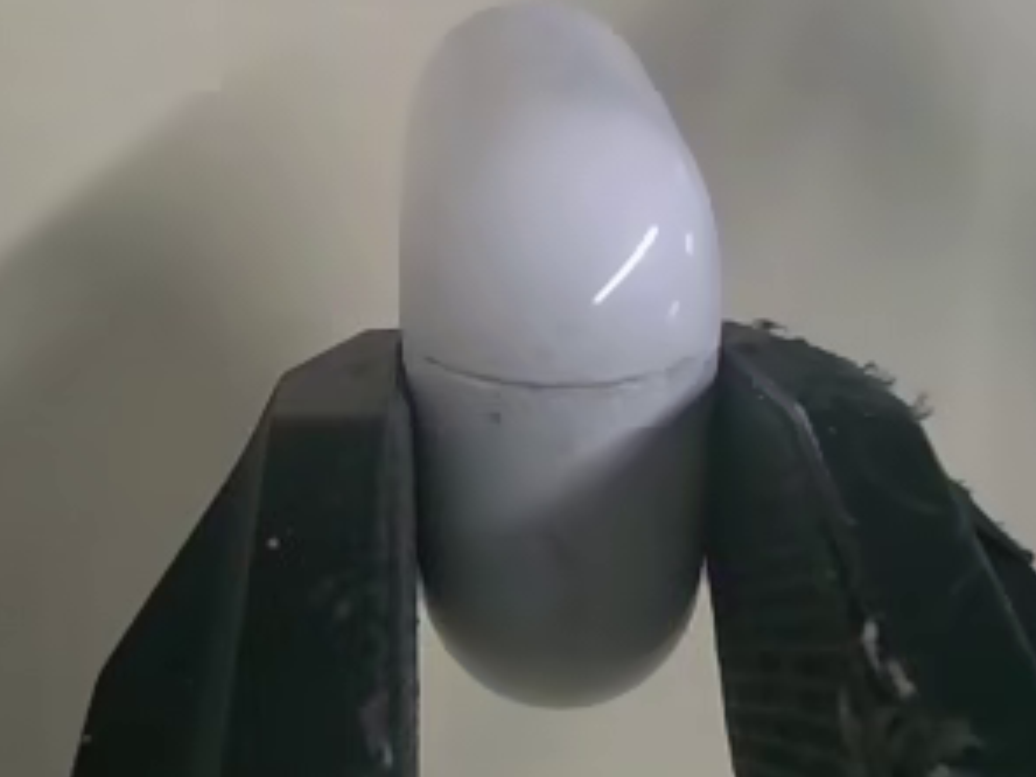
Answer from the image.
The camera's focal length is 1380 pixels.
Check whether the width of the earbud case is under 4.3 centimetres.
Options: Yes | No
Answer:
Yes
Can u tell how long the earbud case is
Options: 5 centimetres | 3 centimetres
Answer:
5 centimetres
